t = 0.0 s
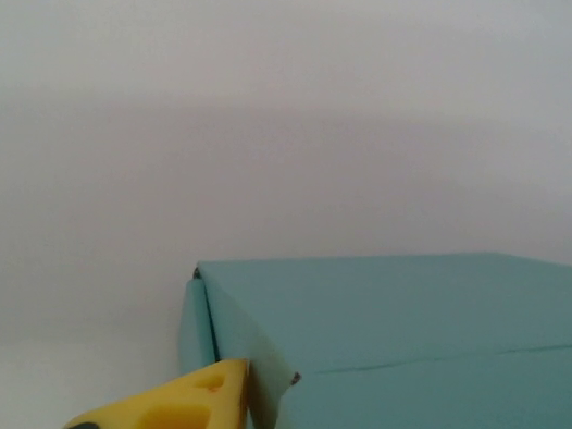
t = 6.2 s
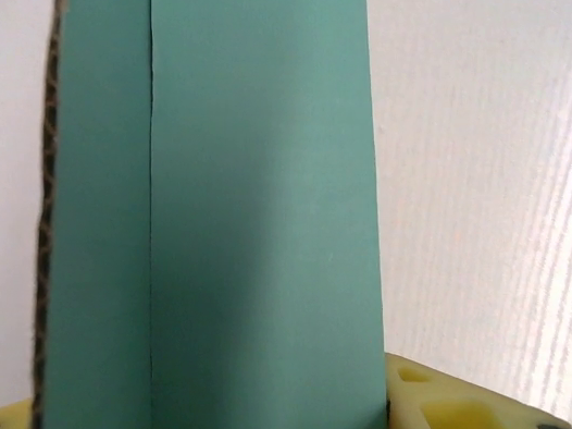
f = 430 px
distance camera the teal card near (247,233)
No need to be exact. Approx. 3 inches.
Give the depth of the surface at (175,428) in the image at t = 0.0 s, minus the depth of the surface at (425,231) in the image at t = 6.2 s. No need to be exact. -4 inches.
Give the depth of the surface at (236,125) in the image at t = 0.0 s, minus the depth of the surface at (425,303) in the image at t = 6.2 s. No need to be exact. 1 inch.
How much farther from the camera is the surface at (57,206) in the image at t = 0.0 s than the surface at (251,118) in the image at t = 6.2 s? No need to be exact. 4 inches.
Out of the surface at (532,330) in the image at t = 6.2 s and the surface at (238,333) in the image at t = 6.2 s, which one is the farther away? The surface at (532,330) in the image at t = 6.2 s.
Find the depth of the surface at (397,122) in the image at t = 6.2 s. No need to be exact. Approx. 7 inches.
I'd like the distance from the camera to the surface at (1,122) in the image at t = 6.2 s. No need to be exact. Approx. 8 inches.
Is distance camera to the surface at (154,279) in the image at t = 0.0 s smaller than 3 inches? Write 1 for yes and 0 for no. 0
